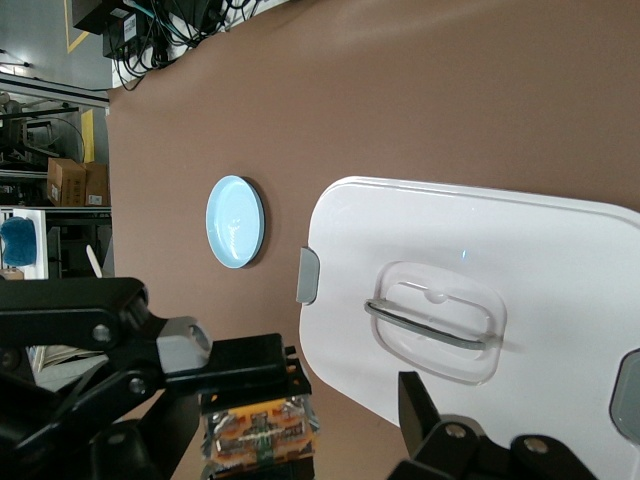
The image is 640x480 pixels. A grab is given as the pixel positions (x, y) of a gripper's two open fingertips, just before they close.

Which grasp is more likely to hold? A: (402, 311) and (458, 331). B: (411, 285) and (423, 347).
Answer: B

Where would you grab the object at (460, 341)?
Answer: [[421, 337], [427, 301]]

